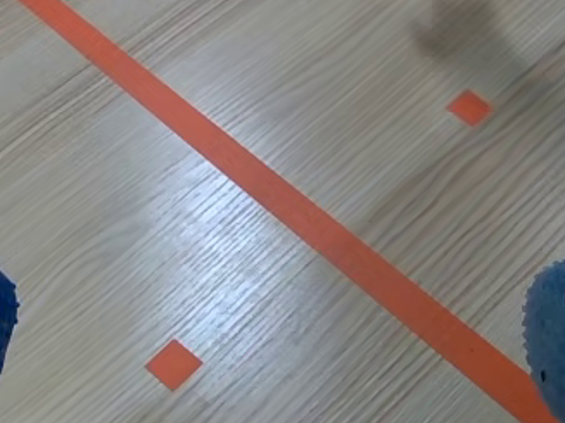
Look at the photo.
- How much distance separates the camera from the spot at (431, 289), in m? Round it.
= 0.33
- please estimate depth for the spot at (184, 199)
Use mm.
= 367
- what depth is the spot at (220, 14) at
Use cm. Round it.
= 45
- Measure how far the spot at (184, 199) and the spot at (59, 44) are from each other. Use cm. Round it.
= 16
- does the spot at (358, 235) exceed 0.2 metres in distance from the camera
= Yes.
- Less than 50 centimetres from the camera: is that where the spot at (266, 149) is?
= Yes.
